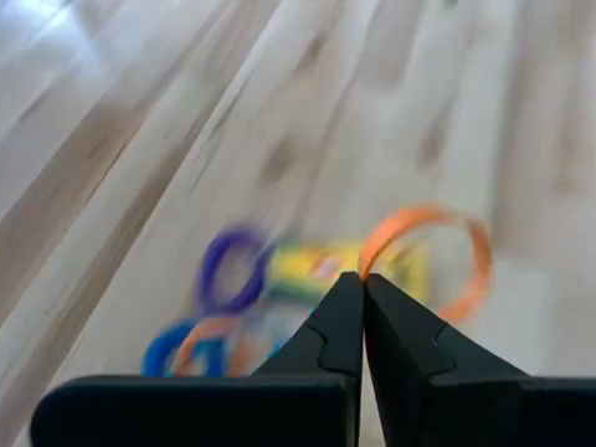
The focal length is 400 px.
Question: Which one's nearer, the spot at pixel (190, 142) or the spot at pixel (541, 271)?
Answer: spot at pixel (541, 271)

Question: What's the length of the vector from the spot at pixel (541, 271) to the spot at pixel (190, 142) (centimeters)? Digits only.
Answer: 26.6

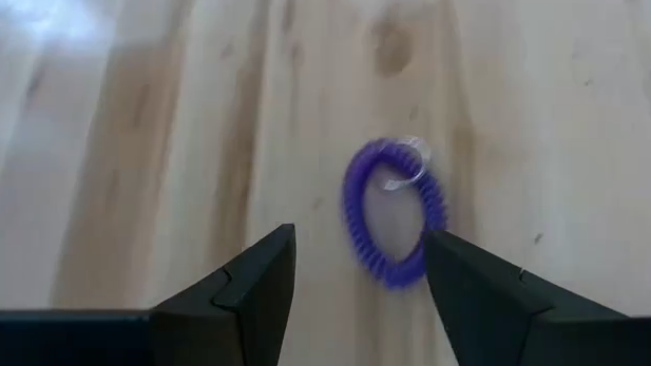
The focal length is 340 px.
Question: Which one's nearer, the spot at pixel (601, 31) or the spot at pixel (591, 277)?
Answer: spot at pixel (591, 277)

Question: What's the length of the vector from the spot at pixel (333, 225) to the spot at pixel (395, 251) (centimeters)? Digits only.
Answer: 2.8

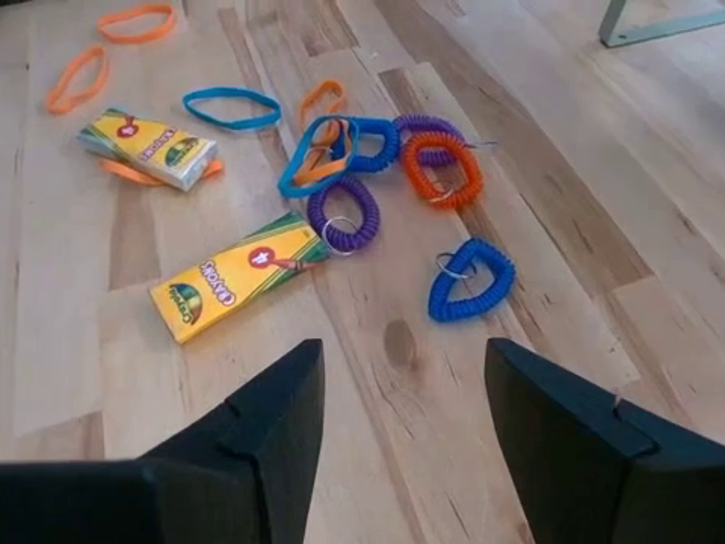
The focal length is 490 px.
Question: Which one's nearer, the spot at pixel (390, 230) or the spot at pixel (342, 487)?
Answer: spot at pixel (342, 487)

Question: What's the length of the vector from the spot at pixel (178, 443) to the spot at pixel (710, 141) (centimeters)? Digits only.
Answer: 39.4

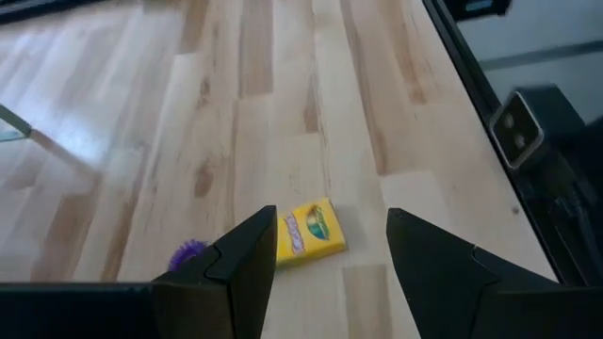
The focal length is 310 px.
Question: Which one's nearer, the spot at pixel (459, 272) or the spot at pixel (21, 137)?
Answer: spot at pixel (459, 272)

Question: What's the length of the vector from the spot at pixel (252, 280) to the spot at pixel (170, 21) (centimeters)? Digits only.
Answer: 49.2

